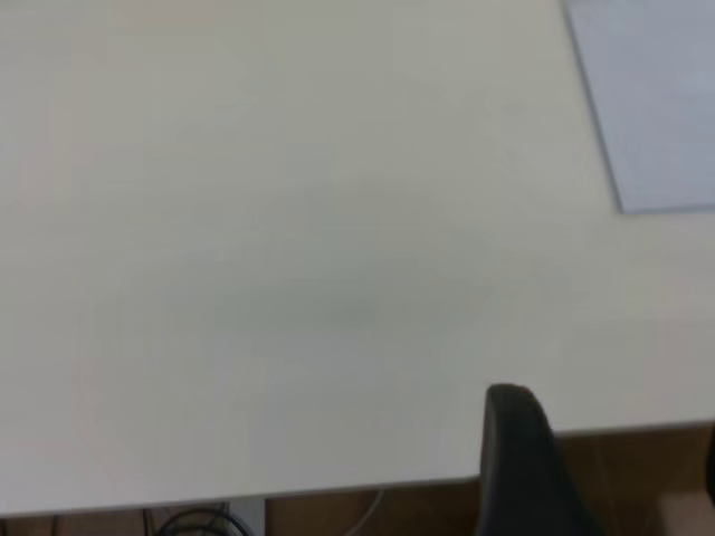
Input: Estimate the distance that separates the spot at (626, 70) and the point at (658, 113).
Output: 1.9 in
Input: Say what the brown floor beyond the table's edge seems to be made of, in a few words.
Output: Wood or a wood-look material
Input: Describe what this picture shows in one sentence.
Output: A blurry view looks down on a mostly bare white tabletop with a flat pale grey-blue item at the upper right, a dark gripper finger at the lower right, and cables and a brown floor below the table's edge.
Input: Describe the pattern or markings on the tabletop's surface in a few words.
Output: Plain, with no clear pattern
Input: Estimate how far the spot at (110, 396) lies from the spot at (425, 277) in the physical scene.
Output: 9.4 in
